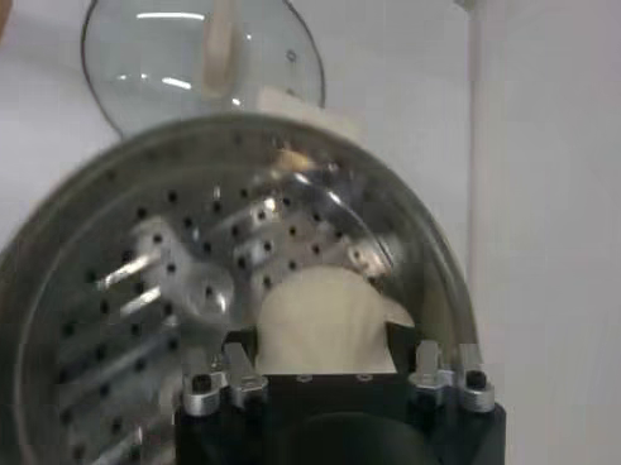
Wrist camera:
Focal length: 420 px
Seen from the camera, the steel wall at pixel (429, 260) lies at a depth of 0.31 m.
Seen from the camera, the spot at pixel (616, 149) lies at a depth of 0.45 m.
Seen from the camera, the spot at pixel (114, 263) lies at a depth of 0.28 m.
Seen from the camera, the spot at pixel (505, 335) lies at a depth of 0.53 m.
